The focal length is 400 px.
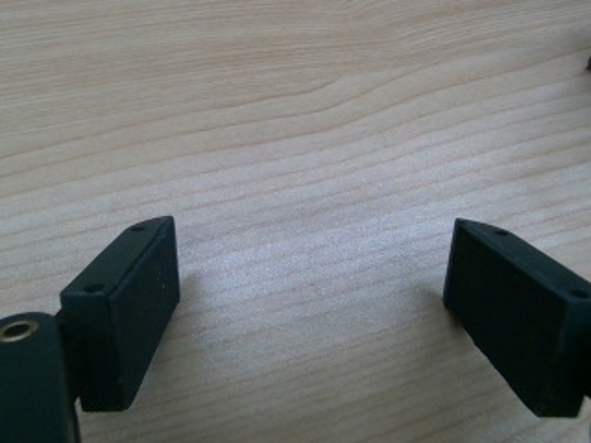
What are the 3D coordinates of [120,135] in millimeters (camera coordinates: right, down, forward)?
(-59, -29, 131)

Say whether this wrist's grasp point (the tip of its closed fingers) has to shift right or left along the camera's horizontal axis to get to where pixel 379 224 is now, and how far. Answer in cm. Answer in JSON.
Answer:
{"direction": "right", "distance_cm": 2.2}

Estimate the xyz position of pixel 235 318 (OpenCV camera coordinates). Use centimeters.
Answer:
(-1.6, 2.6, 10.6)

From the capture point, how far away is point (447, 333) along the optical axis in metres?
0.108

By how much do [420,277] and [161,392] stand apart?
7.5cm

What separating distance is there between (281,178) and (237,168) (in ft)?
0.048

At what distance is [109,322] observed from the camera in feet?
0.205

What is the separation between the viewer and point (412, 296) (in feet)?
0.367

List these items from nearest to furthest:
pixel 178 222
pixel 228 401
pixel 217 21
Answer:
pixel 228 401 < pixel 178 222 < pixel 217 21

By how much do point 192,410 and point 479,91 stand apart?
5.62 inches

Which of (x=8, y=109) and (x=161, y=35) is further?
(x=161, y=35)

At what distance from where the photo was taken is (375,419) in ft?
0.317

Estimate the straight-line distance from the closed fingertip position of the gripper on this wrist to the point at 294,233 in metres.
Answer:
0.007

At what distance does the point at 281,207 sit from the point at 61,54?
0.349ft

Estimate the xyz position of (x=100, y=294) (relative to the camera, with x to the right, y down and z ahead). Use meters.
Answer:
(-0.031, 0.012, 0.062)

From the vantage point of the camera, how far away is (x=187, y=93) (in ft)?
0.465

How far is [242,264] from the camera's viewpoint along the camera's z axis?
4.46 inches

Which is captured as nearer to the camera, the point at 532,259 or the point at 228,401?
the point at 532,259

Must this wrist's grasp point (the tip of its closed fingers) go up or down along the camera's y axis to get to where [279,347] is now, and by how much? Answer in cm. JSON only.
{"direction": "down", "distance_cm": 2.5}

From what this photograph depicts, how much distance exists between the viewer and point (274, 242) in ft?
0.384

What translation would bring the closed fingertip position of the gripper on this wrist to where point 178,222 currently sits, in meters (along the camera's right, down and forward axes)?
(-0.038, -0.007, 0.004)

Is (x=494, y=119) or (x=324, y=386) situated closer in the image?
(x=324, y=386)

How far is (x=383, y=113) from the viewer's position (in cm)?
14.3

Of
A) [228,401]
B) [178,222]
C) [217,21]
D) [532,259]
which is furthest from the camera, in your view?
[217,21]

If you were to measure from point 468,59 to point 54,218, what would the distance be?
0.158 metres

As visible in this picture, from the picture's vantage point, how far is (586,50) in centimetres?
16.4
